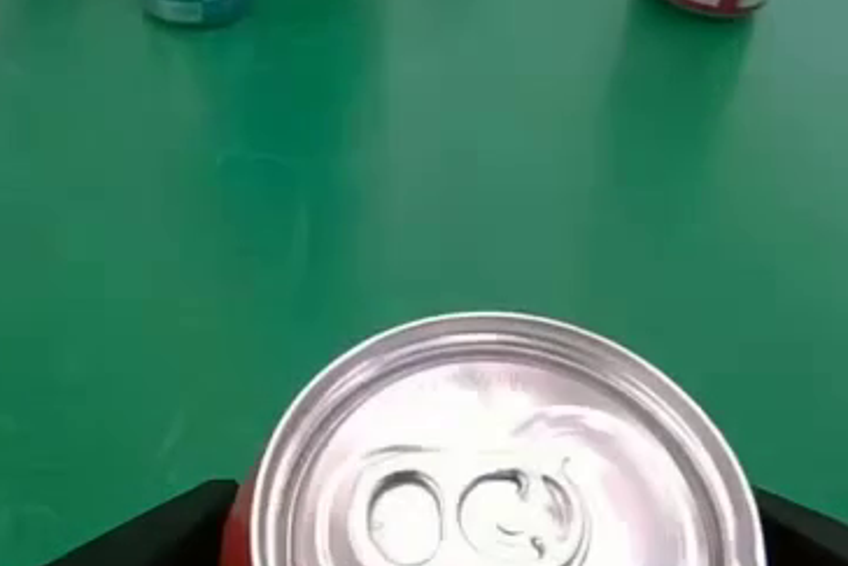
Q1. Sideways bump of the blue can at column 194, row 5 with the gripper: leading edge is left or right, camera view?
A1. left

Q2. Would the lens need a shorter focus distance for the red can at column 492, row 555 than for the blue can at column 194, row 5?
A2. yes

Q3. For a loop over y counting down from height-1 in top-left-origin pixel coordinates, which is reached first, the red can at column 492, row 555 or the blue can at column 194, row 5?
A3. the red can

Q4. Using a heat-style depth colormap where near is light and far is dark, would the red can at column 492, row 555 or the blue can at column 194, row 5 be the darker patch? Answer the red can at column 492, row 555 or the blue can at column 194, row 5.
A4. the blue can

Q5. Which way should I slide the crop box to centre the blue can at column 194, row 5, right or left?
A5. left

